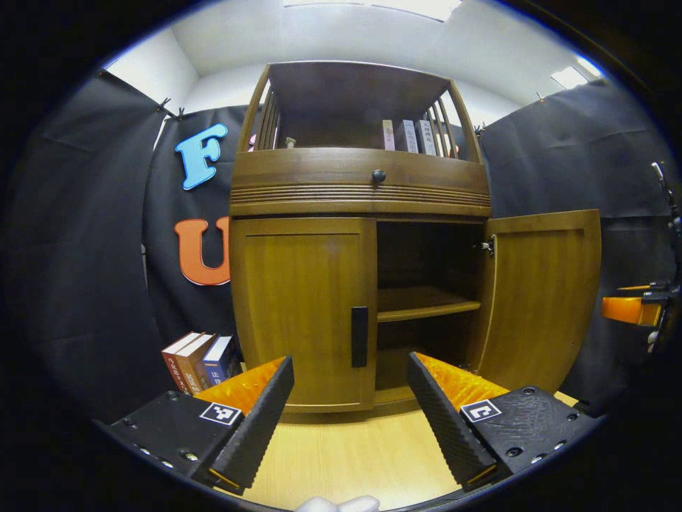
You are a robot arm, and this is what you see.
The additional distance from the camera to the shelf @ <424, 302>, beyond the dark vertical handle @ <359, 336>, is 9.8 cm.
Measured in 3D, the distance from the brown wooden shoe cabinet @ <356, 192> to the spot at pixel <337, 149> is 10.5 cm.
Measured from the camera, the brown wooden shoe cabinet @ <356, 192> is 39.0 cm away.
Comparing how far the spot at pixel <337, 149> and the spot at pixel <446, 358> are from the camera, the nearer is the spot at pixel <337, 149>.
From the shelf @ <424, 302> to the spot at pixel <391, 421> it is 38.5 cm.
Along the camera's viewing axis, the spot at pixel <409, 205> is 39.8 cm out.
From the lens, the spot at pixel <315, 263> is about 39.2 cm away.
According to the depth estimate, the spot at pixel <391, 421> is 44.1 cm from the camera.
